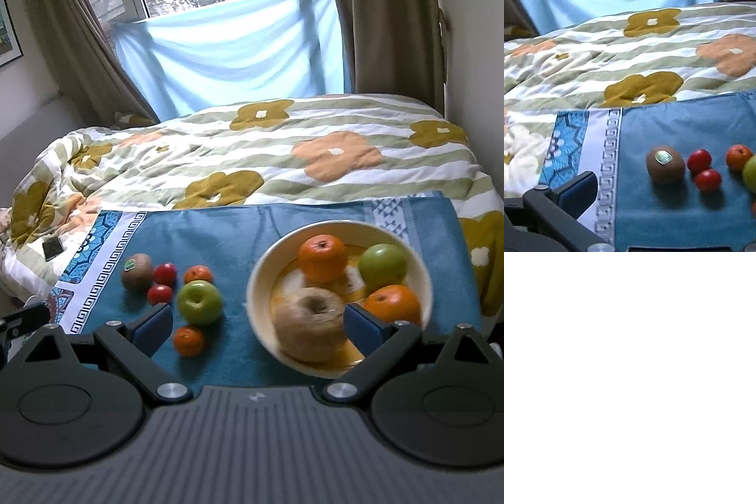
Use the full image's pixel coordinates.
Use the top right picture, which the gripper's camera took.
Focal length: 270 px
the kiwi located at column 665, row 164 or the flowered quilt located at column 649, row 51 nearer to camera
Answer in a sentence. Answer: The nearer to the camera, of the kiwi located at column 665, row 164 and the flowered quilt located at column 649, row 51, is the kiwi.
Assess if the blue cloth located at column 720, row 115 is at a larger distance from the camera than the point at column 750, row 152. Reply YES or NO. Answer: YES
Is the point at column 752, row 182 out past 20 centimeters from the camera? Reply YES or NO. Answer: YES
